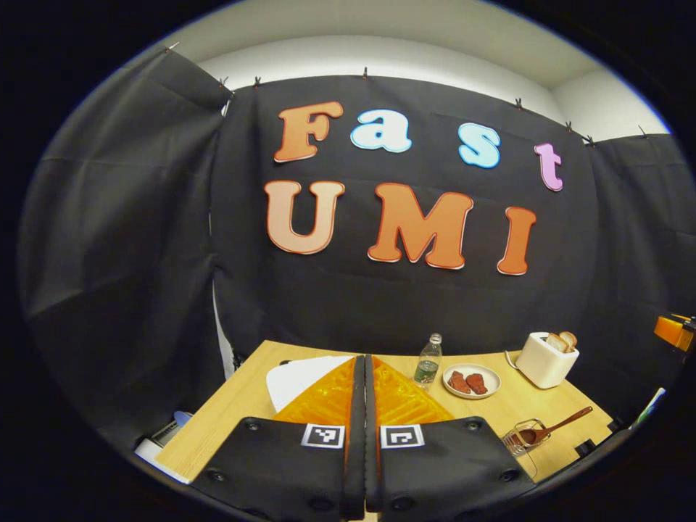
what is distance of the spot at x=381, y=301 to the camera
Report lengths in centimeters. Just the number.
84.0
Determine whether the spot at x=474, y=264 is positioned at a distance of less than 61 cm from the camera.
no
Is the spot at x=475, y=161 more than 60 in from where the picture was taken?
no
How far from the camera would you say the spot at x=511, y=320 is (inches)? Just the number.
30.4
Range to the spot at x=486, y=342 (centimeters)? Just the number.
79.9
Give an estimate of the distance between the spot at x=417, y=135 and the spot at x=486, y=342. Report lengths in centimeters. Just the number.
99.6
